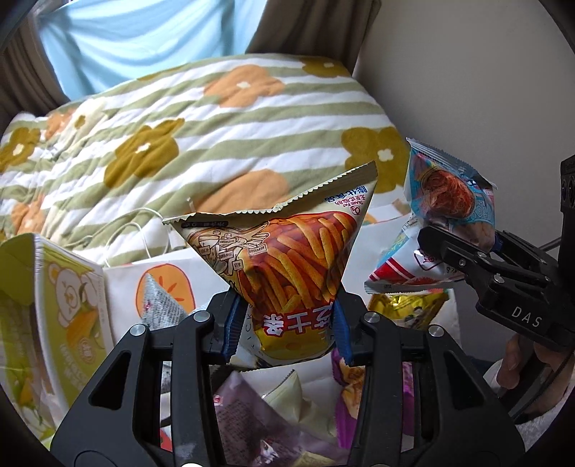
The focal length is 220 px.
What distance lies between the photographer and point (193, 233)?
0.101 m

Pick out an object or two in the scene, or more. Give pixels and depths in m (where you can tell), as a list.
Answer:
- orange stick-snack bag (287, 259): 0.091 m
- green bear-print box (53, 305)
- white paper bag (122, 287): 0.213 m

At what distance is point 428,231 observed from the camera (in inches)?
4.90

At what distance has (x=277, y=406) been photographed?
0.160 m

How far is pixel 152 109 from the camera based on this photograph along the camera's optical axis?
1.996 ft

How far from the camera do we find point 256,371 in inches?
7.76

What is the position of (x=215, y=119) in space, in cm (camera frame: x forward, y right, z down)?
(59.8, -21.6, -30.6)

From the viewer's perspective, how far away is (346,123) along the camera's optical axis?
0.634 metres

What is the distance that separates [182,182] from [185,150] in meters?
0.121

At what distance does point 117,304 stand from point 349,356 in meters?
0.278

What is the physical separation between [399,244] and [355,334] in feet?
0.344

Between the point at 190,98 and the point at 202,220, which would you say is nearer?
the point at 202,220

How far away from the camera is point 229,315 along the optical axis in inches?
3.17

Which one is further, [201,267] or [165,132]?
[165,132]

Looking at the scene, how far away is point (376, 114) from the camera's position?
2.202ft

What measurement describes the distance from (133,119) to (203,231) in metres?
0.796

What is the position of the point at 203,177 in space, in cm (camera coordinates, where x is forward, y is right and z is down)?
(48.7, -19.6, -10.1)

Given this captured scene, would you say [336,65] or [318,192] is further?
[336,65]
